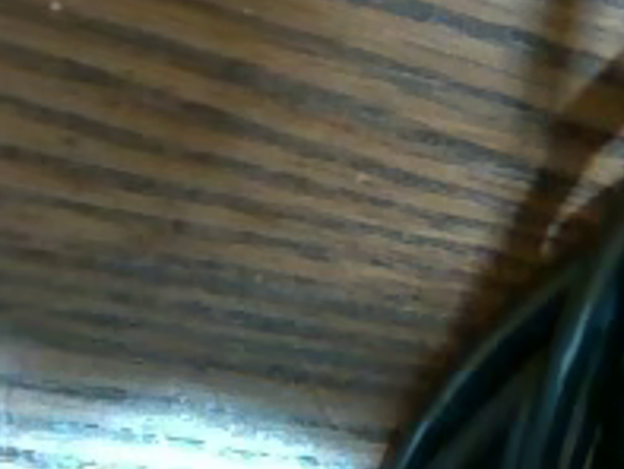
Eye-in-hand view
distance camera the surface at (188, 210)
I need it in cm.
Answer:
8.7 cm or so.
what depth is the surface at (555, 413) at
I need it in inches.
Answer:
It's roughly 3.5 in from the lens.
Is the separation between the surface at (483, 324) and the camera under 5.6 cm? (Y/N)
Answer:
N
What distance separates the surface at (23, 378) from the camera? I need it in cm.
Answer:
I'd say 9.4 cm.
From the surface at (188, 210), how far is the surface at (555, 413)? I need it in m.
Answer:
It's about 0.035 m.
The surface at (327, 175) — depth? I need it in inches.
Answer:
I'd say 3.4 in.
